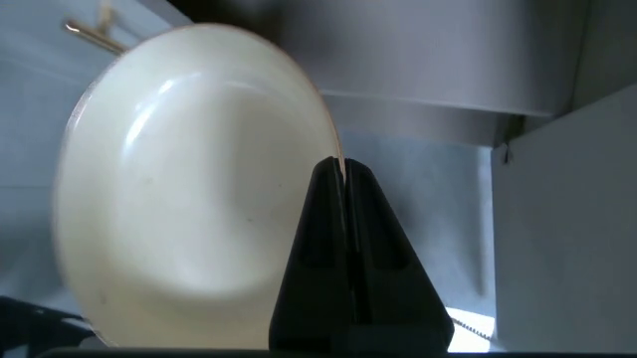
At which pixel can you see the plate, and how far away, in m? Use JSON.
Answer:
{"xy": [189, 170], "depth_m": 0.180}

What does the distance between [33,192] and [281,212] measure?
67.4 cm

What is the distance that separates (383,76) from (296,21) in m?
0.159

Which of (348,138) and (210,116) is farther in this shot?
(348,138)

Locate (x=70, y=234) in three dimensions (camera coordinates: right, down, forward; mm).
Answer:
(-120, 28, 158)

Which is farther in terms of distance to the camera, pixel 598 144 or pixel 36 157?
pixel 36 157

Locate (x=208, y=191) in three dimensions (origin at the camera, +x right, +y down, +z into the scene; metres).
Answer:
(-0.059, 0.008, 0.179)

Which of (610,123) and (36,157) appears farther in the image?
(36,157)

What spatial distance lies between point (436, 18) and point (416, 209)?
0.514m

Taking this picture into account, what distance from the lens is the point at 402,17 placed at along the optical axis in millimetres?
454

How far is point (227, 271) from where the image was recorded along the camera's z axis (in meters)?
0.173

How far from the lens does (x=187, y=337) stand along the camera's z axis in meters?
0.158

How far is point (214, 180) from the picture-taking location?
17.9 cm

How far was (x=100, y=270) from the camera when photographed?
0.527 ft

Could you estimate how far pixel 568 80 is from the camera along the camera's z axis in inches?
15.77

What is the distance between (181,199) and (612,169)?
0.339 m

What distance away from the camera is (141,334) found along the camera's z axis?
15.4 centimetres

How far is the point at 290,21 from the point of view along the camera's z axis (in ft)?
1.625
